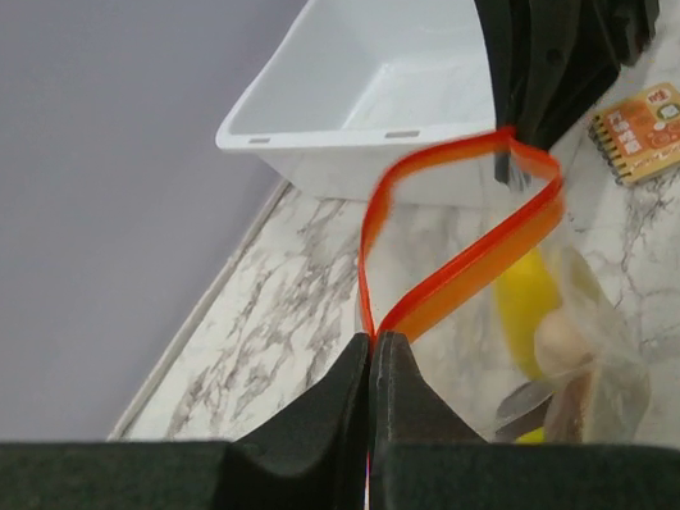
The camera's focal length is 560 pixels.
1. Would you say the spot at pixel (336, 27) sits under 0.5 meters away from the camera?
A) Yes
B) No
B) No
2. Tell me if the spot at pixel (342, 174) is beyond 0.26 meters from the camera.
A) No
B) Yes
B) Yes
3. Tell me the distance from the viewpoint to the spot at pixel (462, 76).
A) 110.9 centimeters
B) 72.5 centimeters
B) 72.5 centimeters
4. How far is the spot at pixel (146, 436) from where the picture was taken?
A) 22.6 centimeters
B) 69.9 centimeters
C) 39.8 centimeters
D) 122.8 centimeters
B) 69.9 centimeters
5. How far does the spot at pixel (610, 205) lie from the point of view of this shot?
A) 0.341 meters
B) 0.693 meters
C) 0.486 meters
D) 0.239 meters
C) 0.486 meters
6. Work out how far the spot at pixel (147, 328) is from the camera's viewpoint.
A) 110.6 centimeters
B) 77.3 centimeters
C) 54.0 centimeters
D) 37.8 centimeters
B) 77.3 centimeters
